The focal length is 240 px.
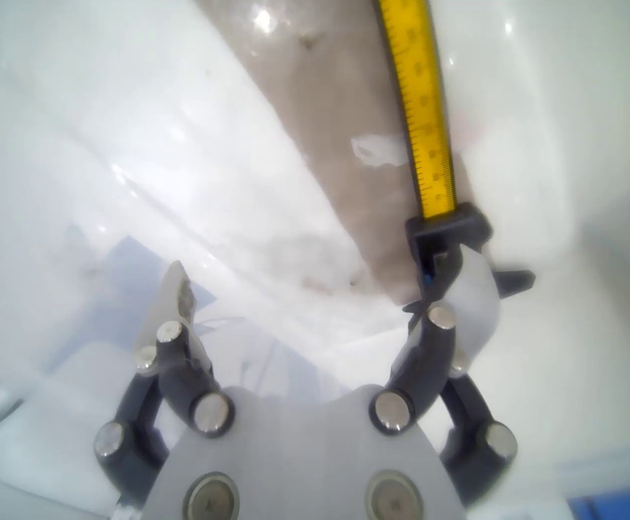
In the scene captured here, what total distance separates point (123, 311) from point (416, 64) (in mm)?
271

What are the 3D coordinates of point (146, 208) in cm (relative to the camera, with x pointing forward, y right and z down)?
(13.3, -9.8, -3.0)

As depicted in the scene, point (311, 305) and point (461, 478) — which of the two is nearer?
point (461, 478)

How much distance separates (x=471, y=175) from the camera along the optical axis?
0.342ft

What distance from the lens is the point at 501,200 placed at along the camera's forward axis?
110 millimetres

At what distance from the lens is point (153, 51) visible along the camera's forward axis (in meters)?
0.084

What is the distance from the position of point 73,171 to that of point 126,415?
13.5cm

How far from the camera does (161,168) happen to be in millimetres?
116

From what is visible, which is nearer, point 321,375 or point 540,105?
point 540,105

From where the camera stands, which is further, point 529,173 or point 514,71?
point 529,173

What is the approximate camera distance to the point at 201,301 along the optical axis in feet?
0.600

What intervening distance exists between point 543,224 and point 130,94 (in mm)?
204

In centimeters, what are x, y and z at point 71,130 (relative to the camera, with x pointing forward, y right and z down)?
(10.6, -12.2, -6.5)

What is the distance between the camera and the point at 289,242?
138 millimetres

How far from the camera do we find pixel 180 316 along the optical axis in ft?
0.286

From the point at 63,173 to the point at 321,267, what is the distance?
158 mm

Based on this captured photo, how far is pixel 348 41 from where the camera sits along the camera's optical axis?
7.7 centimetres

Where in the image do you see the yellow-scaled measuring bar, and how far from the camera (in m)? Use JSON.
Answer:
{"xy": [423, 97], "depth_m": 0.079}
